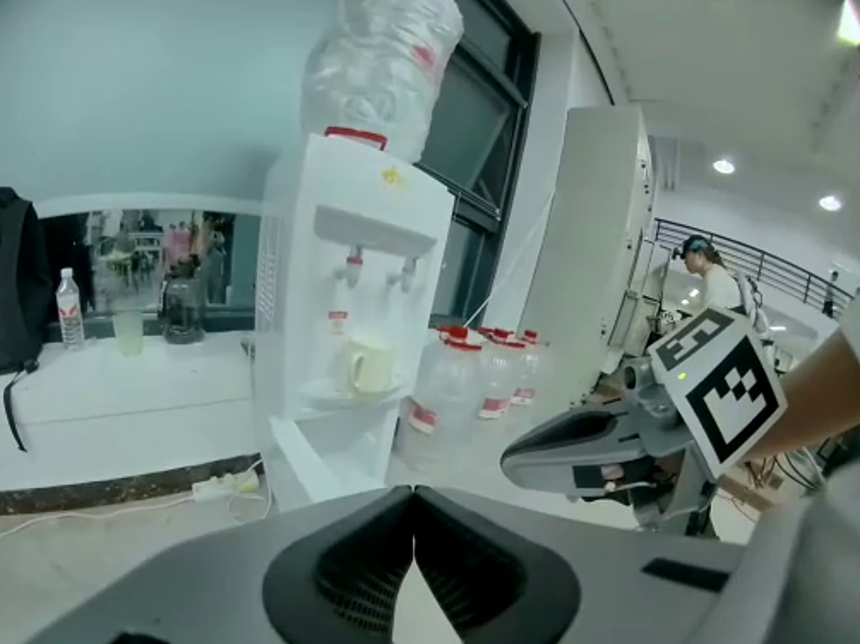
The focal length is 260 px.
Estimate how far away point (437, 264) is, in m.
0.503
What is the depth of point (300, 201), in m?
0.297
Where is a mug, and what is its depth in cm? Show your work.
Position in the image: (369, 358)
Endpoints: (370, 338), (370, 393)
Size in the image = 393 - 338 = 55 px
Actual size ≈ 9.3 cm
Distance = focal length · actual size / size in the image = 260 · 9.3 / 55 = 44.0 cm
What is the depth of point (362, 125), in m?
0.333
